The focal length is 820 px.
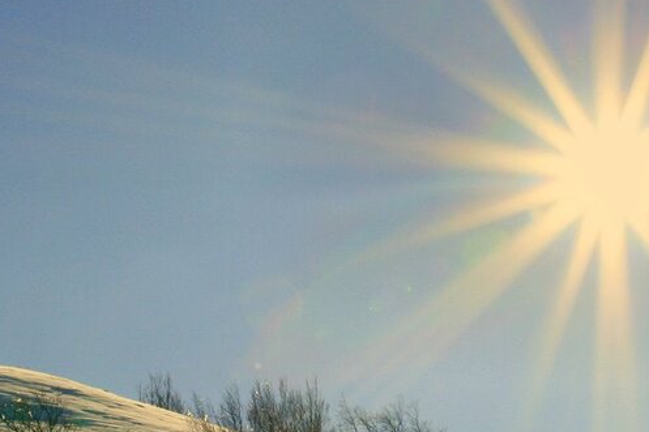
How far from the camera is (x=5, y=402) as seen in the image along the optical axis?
28758 millimetres

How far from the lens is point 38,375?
127 ft

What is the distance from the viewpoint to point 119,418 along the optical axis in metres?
33.4

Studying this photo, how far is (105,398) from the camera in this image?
37194 mm

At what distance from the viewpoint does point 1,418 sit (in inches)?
979

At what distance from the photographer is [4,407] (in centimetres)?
2631

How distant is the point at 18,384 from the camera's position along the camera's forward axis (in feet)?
112
